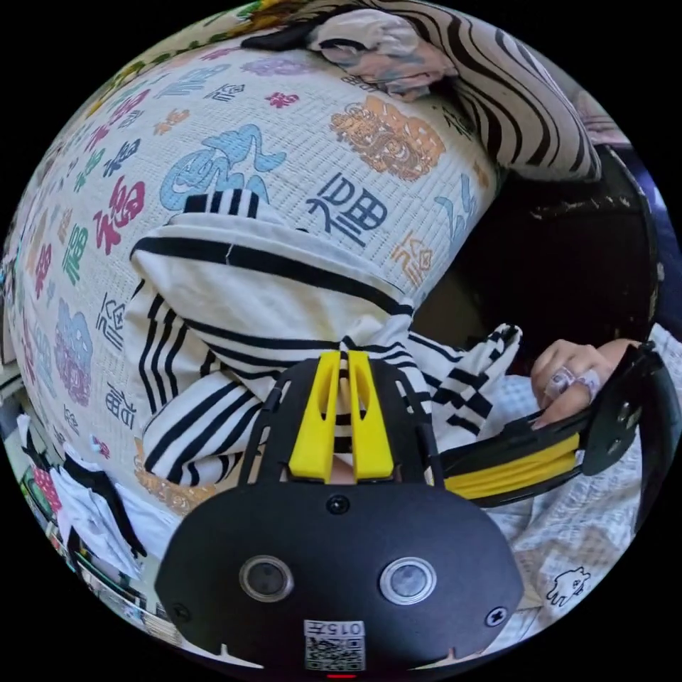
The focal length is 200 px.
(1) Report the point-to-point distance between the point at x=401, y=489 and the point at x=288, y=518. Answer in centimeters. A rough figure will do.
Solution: 3 cm
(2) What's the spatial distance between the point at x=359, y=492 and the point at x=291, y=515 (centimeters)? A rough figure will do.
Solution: 2 cm
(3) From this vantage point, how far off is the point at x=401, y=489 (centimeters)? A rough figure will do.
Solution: 5 cm
